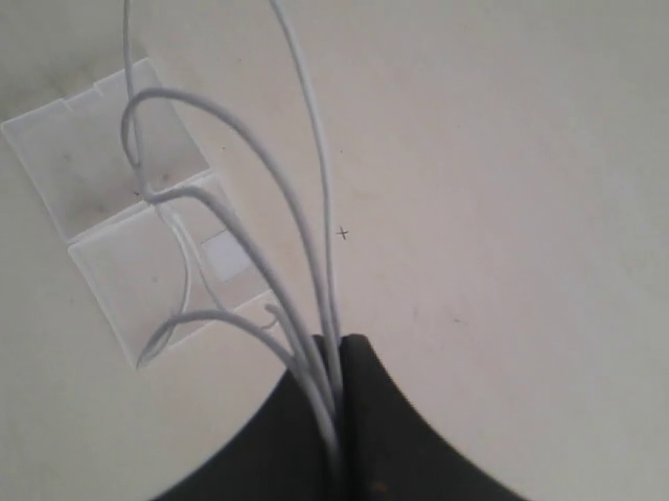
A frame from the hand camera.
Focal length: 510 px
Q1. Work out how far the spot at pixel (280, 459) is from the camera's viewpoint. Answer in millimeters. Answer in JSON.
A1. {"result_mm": 70}

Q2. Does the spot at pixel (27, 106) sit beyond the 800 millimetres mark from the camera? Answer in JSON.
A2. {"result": false}

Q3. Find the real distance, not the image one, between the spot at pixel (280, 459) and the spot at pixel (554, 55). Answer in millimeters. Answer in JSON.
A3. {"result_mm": 442}

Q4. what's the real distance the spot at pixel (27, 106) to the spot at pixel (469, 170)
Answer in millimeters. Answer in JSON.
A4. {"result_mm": 327}

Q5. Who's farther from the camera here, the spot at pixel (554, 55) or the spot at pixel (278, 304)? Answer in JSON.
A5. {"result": "spot at pixel (554, 55)"}

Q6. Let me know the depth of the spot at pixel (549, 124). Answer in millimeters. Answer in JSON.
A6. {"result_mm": 419}

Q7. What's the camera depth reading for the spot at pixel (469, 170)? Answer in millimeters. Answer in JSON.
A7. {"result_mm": 404}

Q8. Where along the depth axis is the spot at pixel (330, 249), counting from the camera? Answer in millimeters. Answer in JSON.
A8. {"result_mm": 379}

